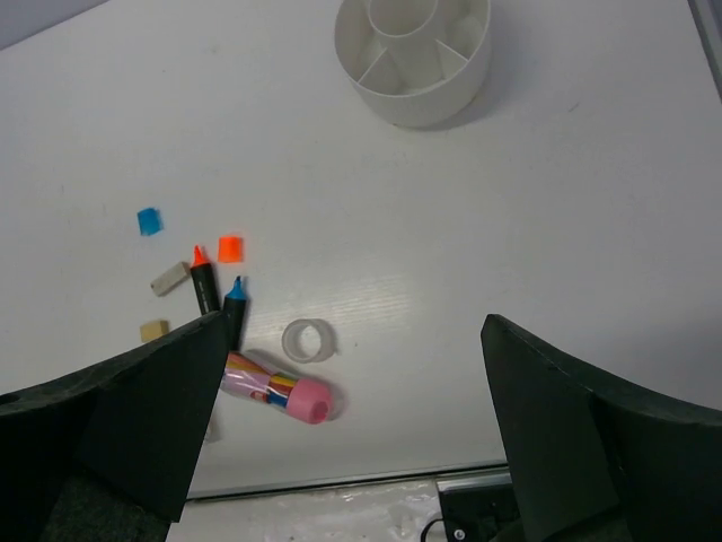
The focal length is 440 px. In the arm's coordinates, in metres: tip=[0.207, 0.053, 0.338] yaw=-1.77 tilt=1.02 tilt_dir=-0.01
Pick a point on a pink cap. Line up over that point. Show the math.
Pink cap: at (309, 405)
Spot straight below the gripper: (462, 322)
Error right in the image ≈ -0.150 m
Error up in the image ≈ -0.085 m
Image right, in the arm's axes = (cos(yaw), sin(yaw)) = (cos(-1.77), sin(-1.77)) = (-0.198, -0.980)
Image up, in the arm's axes = (-sin(yaw), cos(yaw)) = (0.980, -0.198)
Move = error right × image right + error up × image up = -0.150 × (-0.198, -0.980) + (-0.085) × (0.980, -0.198) = (-0.054, 0.164) m
New position = tip + move = (0.207, 0.053) + (-0.054, 0.164) = (0.153, 0.217) m
Distance to move = √((-0.054)² + 0.164²) = 0.173 m
Lined up already (within 0.02 m)? 0.173 ≥ 0.02, so no
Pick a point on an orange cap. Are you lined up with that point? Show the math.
Orange cap: at (229, 243)
Spot straight below the gripper: (462, 322)
Error right in the image ≈ -0.273 m
Error up in the image ≈ 0.094 m
Image right, in the arm's axes = (cos(yaw), sin(yaw)) = (cos(-1.77), sin(-1.77)) = (-0.198, -0.980)
Image up, in the arm's axes = (-sin(yaw), cos(yaw)) = (0.980, -0.198)
Move = error right × image right + error up × image up = -0.273 × (-0.198, -0.980) + 0.094 × (0.980, -0.198) = (0.146, 0.249) m
New position = tip + move = (0.207, 0.053) + (0.146, 0.249) = (0.353, 0.302) m
Distance to move = √(0.146² + 0.249²) = 0.289 m
Lined up (within 0.02 m)? 0.289 ≥ 0.02, so no
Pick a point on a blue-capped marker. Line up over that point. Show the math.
Blue-capped marker: at (234, 302)
Spot straight below the gripper: (462, 322)
Error right in the image ≈ -0.259 m
Error up in the image ≈ 0.023 m
Image right, in the arm's axes = (cos(yaw), sin(yaw)) = (cos(-1.77), sin(-1.77)) = (-0.198, -0.980)
Image up, in the arm's axes = (-sin(yaw), cos(yaw)) = (0.980, -0.198)
Move = error right × image right + error up × image up = -0.259 × (-0.198, -0.980) + 0.023 × (0.980, -0.198) = (0.074, 0.249) m
New position = tip + move = (0.207, 0.053) + (0.074, 0.249) = (0.281, 0.302) m
Distance to move = √(0.074² + 0.249²) = 0.260 m
Lined up already (within 0.02 m)? 0.260 ≥ 0.02, so no
